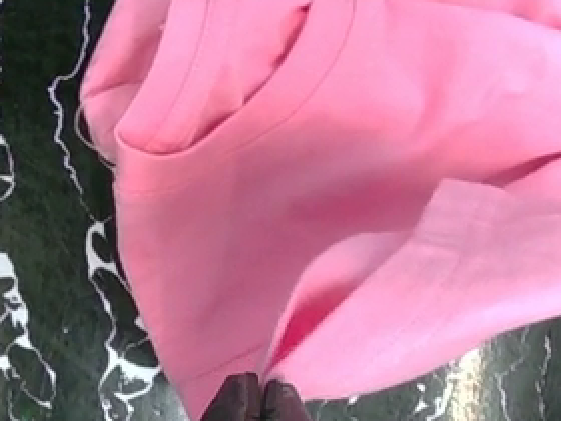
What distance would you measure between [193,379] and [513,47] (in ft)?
0.654

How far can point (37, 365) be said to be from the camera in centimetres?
32.6

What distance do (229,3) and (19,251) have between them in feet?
0.436

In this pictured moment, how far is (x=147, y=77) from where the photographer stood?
12.12 inches

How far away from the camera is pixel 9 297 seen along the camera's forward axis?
324mm

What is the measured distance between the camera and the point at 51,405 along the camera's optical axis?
0.327 m

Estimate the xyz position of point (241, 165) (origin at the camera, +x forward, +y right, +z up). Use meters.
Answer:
(0.329, -0.016, 0.018)

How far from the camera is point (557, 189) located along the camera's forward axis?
0.360m

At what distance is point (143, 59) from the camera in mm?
325

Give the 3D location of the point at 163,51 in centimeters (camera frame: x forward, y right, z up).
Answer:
(30.8, -4.5, 6.0)

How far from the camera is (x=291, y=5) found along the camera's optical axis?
33.0cm

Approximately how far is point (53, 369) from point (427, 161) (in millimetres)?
186

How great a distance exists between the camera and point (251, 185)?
0.331 metres

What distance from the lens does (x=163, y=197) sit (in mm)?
323

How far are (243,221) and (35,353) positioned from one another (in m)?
0.105

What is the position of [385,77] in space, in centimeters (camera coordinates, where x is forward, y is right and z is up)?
(33.7, 4.4, 5.5)
